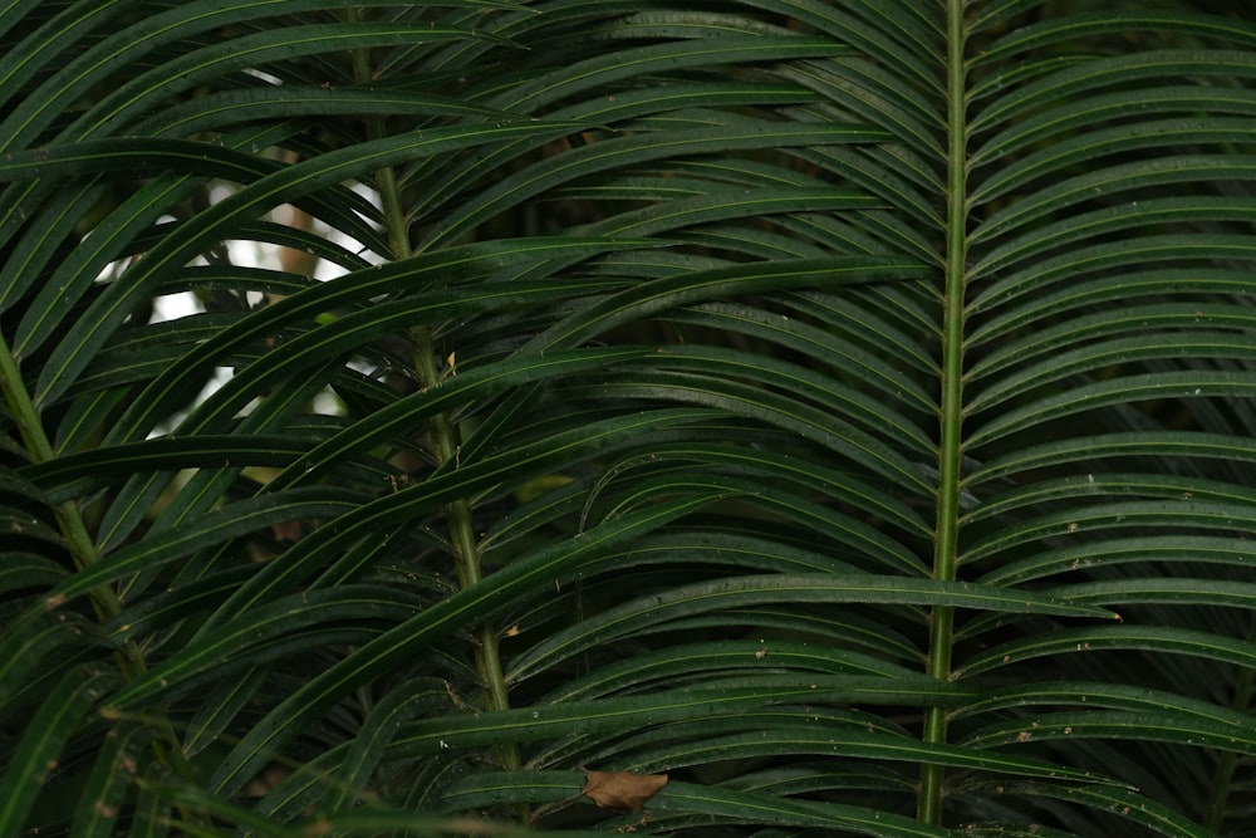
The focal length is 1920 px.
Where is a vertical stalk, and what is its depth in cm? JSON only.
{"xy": [440, 430], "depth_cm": 122.7}
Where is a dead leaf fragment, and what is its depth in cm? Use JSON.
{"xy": [622, 789], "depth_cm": 109.8}
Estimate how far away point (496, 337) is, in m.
1.251
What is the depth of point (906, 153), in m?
1.295
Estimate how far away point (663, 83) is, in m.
1.297
